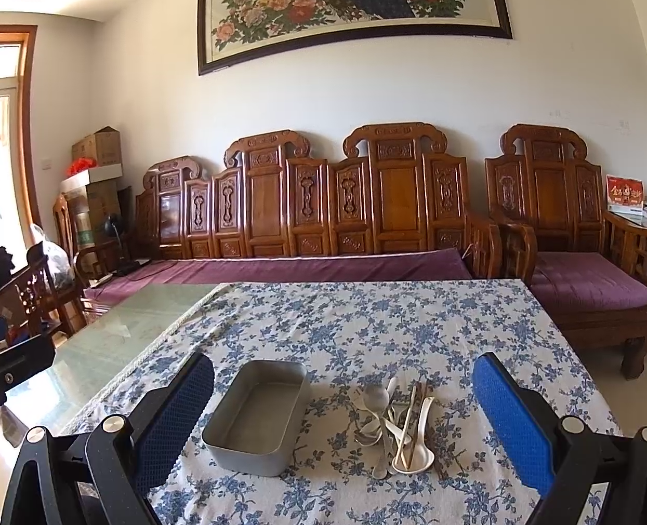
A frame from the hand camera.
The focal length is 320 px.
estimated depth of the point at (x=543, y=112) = 49.1 in
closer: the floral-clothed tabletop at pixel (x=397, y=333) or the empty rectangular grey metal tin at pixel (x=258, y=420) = the empty rectangular grey metal tin
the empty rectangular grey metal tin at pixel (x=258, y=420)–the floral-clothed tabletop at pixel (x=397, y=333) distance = 14.1 in
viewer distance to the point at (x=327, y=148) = 64.1 in
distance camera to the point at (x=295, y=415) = 17.2 in
